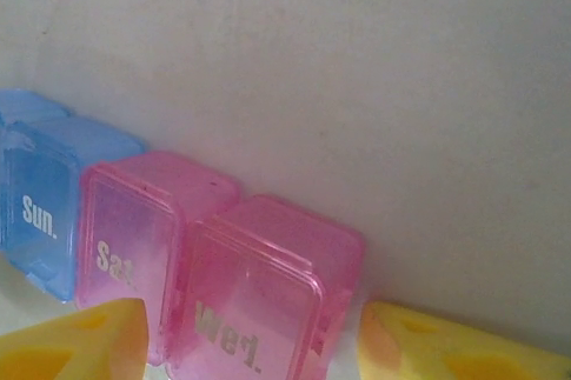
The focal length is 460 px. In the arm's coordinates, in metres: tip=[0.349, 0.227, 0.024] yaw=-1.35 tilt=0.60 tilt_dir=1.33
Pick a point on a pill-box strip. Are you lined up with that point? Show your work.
Pill-box strip: pixel (145, 238)
Where the gripper would land if lowered straight down: (255, 321)
Gap right in the picture ≈ -0.017 m
Gap up in the picture ≈ 0.018 m
Picture right, in the arm's axes = (cos(yaw), sin(yaw)) = (cos(-1.35), sin(-1.35)) = (0.219, -0.976)
Picture up, in the arm's axes = (-sin(yaw), cos(yaw)) = (0.976, 0.219)
Move = gap right * picture right + gap up * picture up = -0.017 * (0.219, -0.976) + 0.018 * (0.976, 0.219) = (0.014, 0.021) m
Goal = tip + move = (0.349, 0.227) + (0.014, 0.021) = (0.363, 0.248) m
Distance to move = sqrt(0.014^2 + 0.021^2) = 0.025 m
Lined up (within 0.02 m)? 0.025 >= 0.02, so no
